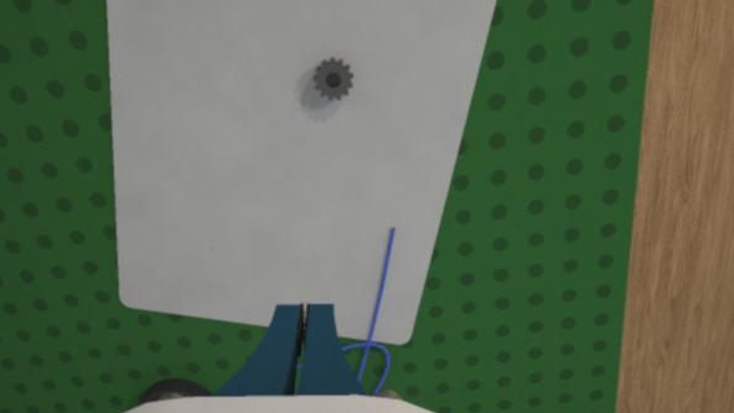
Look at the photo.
1. the 3d offset from hand to the gear in hand frame
No need to be exact.
I'd say 0.00 m right, 0.01 m up and 0.30 m forward.
2. What's the fingertip-to-target distance if the target is the spot at pixel (583,127)? No need to be exact.
About 0.38 m straight-line.
3. Along the approach axis, how far is the spot at pixel (86,295) ahead of the jaws? No need to be exact.
Roughly 0.32 m.
4. Camera distance of the spot at pixel (565,258)? No need to be exact.
Close to 0.48 m.
